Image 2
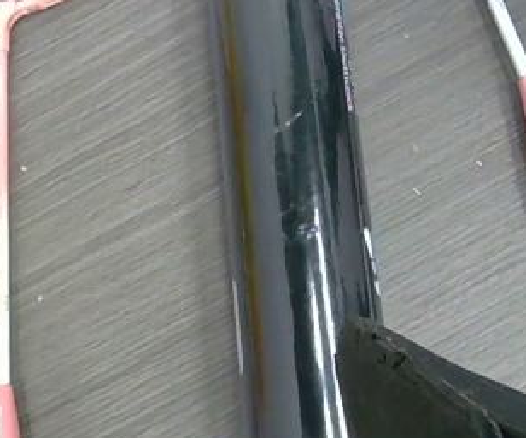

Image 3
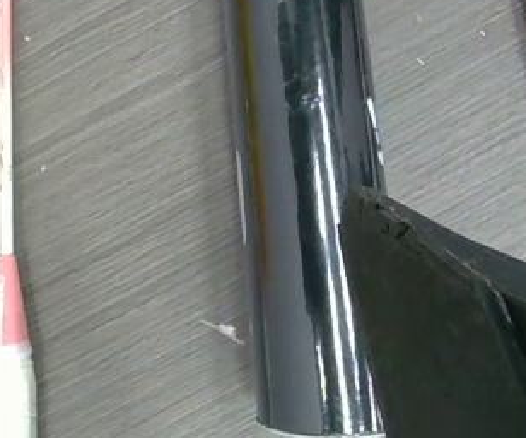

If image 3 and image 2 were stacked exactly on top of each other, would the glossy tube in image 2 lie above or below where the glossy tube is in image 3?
below
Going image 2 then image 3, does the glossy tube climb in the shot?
yes
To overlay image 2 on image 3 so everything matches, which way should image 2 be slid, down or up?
up
